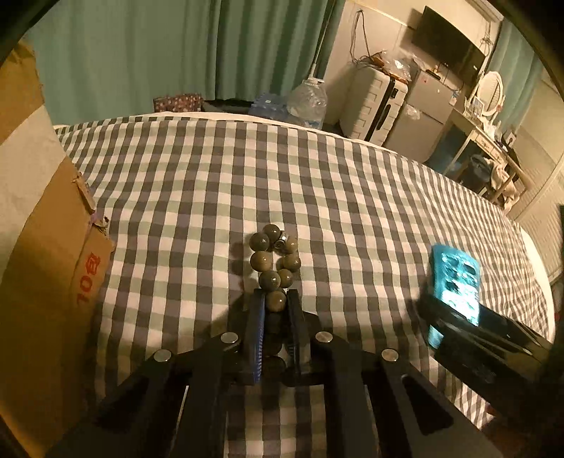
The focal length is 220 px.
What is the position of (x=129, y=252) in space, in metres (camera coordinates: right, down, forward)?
(-0.066, 0.005, 0.083)

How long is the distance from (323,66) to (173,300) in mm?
1750

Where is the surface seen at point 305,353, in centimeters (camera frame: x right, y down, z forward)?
(1.2, 4.1, 7.0)

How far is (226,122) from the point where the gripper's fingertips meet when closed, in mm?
123

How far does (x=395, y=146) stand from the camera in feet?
4.10

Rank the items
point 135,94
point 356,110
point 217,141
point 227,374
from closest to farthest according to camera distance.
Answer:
point 227,374 → point 217,141 → point 135,94 → point 356,110

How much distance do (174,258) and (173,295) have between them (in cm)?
1.6

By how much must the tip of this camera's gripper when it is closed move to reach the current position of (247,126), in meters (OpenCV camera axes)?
(-0.017, -0.113, 0.003)

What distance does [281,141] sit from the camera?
131 mm

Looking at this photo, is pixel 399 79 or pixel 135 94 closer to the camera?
pixel 135 94

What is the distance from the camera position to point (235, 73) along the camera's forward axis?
130.8 centimetres

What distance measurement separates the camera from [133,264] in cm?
8.0

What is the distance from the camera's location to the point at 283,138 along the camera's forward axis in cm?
13.3

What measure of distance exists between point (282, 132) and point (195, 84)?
1525 mm

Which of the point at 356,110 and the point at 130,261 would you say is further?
the point at 356,110

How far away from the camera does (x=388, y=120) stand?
1100 mm

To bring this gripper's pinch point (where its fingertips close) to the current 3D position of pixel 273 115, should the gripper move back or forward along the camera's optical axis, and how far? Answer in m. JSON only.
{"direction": "forward", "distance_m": 0.995}

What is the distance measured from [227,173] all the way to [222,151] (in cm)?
1.8

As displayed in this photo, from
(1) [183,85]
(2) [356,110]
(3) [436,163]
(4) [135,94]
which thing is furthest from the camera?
(3) [436,163]

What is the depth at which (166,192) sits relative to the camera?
0.10m

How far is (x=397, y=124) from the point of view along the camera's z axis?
111.0 cm

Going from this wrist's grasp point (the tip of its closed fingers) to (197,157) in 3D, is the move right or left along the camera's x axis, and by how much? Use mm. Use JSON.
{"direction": "left", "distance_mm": 44}

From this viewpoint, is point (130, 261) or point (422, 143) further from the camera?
point (422, 143)

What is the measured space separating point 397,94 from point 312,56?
69.0cm

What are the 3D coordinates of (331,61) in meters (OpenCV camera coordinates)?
(0.423, -1.310, 1.126)

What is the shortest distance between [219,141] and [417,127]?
61.44 inches

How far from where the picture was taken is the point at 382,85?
92.2cm
